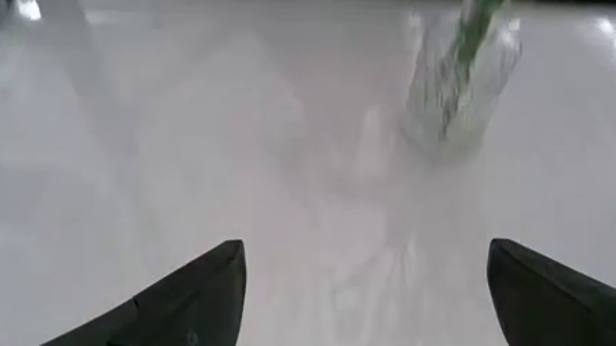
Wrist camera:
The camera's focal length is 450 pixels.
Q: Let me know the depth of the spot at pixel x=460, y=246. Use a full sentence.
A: Looking through the camera, the spot at pixel x=460, y=246 is about 0.289m away.
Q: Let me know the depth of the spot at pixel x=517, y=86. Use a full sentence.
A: Looking through the camera, the spot at pixel x=517, y=86 is about 0.402m away.
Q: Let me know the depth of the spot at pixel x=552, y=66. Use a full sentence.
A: Looking through the camera, the spot at pixel x=552, y=66 is about 0.425m away.
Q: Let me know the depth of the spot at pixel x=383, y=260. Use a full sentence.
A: Looking through the camera, the spot at pixel x=383, y=260 is about 0.280m away.
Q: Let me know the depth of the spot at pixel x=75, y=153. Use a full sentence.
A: Looking through the camera, the spot at pixel x=75, y=153 is about 0.324m away.
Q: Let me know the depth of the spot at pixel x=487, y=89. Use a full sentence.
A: Looking through the camera, the spot at pixel x=487, y=89 is about 0.302m away.
